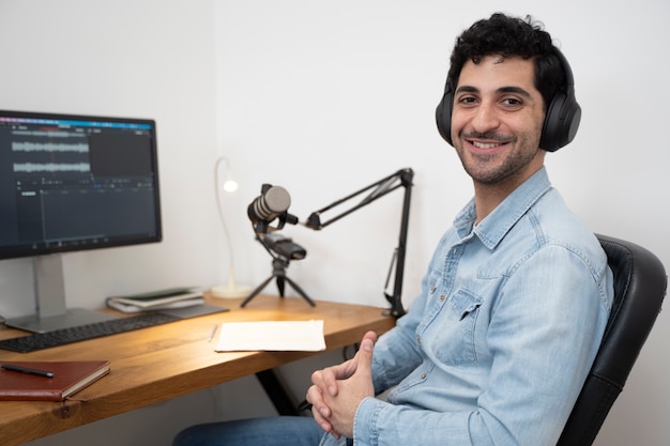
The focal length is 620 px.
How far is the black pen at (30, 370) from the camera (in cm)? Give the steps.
Opposite edges: (0, 365), (54, 375)
Real size across the view: about 10.4 cm
Size in the image = sqrt((54 - 0)^2 + (375 - 365)^2) = 55 px
Distance from the camera = focal length * real size / size in the image = 620 * 10.4 / 55 = 117.2 cm
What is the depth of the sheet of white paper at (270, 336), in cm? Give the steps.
Opposite edges: (217, 336), (324, 335)
Real size across the view: about 25.6 cm
Size in the image = sqrt((324 - 217)^2 + (336 - 335)^2) = 107 px
Distance from the camera = focal length * real size / size in the image = 620 * 25.6 / 107 = 148.3 cm
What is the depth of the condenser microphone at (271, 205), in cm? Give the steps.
Opposite edges: (265, 184), (265, 232)
Real size across the view: about 12.9 cm
Size in the image = 232 - 184 = 48 px
Distance from the camera = focal length * real size / size in the image = 620 * 12.9 / 48 = 166.6 cm
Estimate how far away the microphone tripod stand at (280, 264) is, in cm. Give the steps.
Opposite edges: (257, 234), (315, 305)
Real size across the view: about 28.4 cm
Size in the image = sqrt((315 - 257)^2 + (305 - 234)^2) = 92 px
Distance from the camera = focal length * real size / size in the image = 620 * 28.4 / 92 = 191.4 cm
